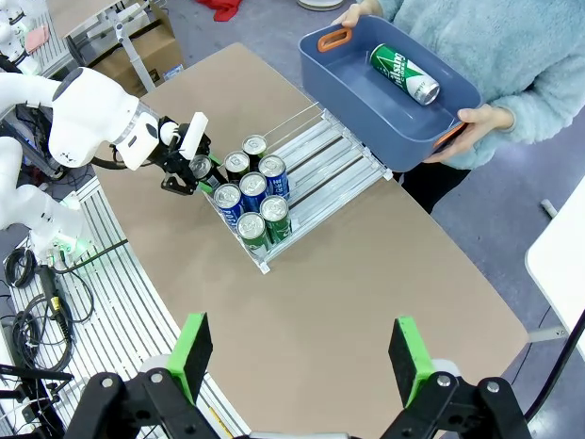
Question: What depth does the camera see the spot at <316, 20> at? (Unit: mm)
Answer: 2279mm.

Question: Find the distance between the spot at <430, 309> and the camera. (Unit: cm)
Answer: Approximately 66.1cm.

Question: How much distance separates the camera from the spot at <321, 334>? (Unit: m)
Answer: It's roughly 0.657m from the lens.

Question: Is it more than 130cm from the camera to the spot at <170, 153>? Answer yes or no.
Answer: No

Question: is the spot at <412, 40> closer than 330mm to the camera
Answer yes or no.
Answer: No

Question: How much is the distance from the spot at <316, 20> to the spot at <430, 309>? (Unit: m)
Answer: About 2.355m.

